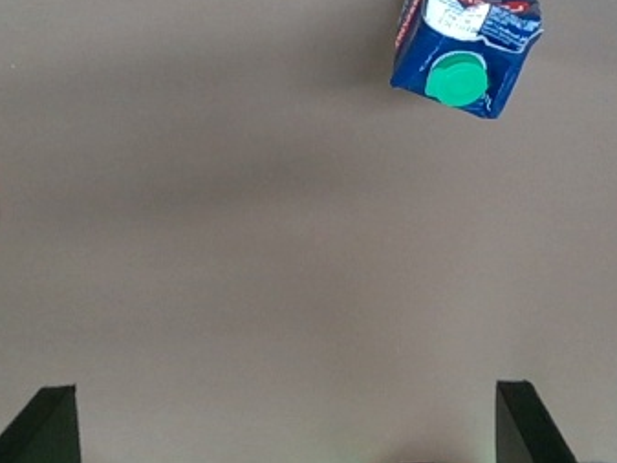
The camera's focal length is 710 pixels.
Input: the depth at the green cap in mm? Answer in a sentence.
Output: The camera's distance to the green cap comes out to 394mm.
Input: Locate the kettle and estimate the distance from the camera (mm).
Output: I can't see the kettle here.
